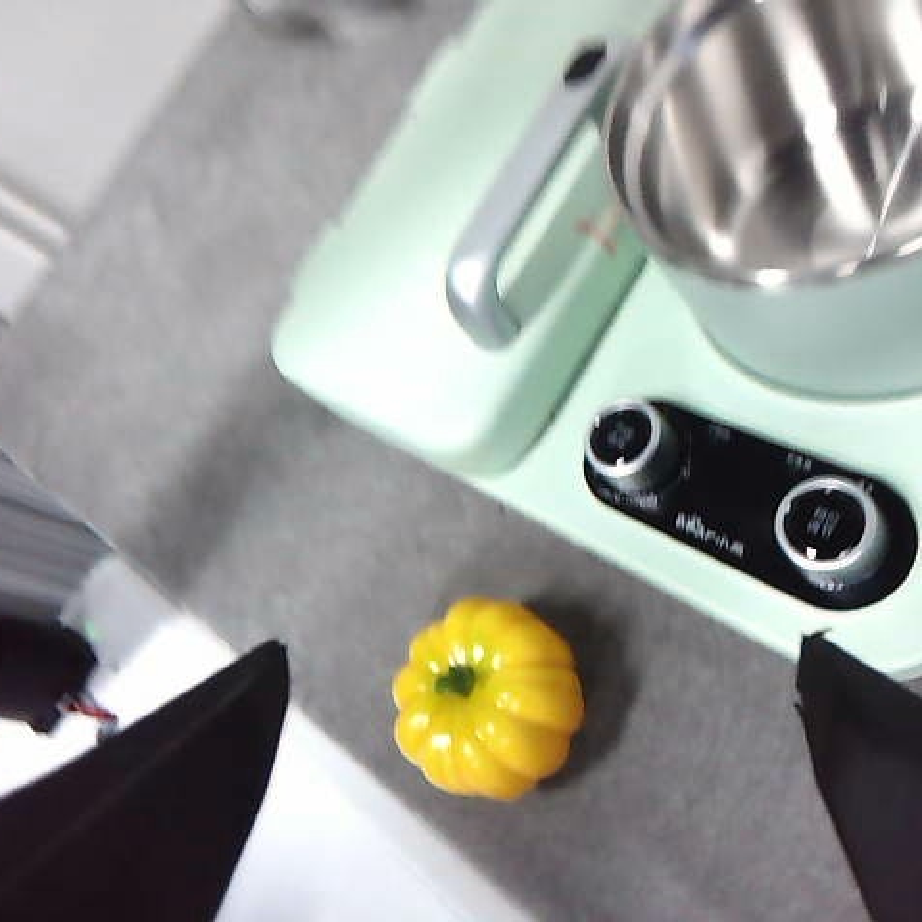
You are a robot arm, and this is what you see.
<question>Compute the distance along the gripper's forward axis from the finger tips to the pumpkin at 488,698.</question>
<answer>18.7 cm</answer>
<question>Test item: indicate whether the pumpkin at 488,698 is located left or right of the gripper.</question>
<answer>left</answer>
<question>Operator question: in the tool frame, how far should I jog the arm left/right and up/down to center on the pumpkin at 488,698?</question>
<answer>2.1 cm to the left, then 14.5 cm down</answer>
